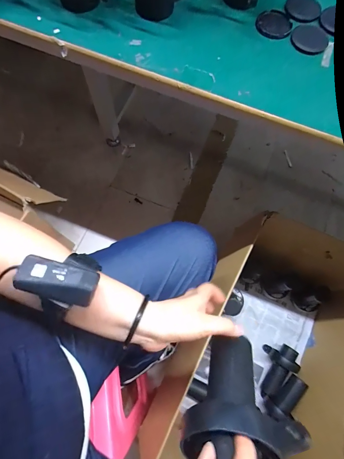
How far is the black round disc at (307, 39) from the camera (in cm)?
36.6
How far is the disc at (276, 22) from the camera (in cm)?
37.4
